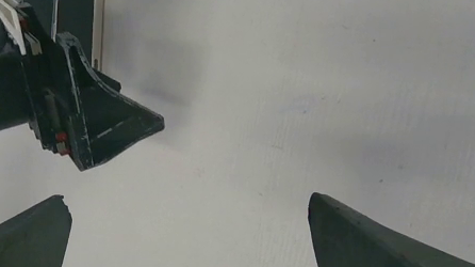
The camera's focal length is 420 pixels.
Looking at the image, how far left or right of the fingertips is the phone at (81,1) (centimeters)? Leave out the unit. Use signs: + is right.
-13

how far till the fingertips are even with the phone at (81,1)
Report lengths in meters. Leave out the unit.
0.35

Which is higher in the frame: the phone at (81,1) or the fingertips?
the phone at (81,1)

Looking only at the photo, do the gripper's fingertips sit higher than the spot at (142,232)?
yes

